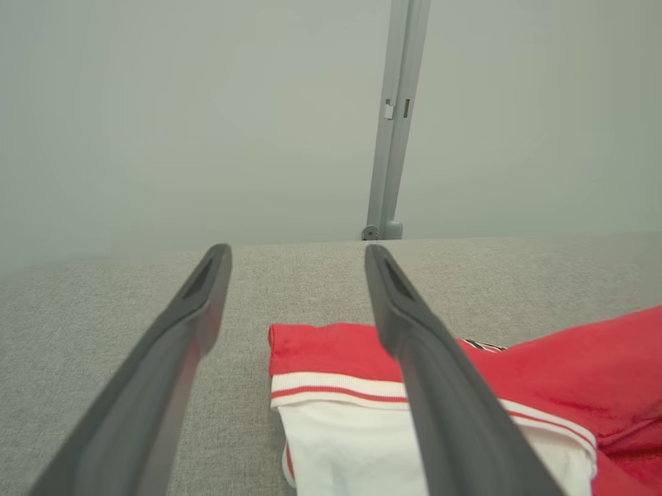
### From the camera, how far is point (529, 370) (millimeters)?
Around 212 mm.

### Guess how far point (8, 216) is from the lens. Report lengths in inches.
Around 23.2 in.

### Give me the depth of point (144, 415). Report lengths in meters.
Around 0.056 m.

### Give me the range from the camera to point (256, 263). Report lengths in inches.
Around 14.6 in.

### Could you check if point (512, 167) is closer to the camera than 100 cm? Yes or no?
Yes.

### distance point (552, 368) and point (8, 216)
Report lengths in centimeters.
Around 87.8 cm.

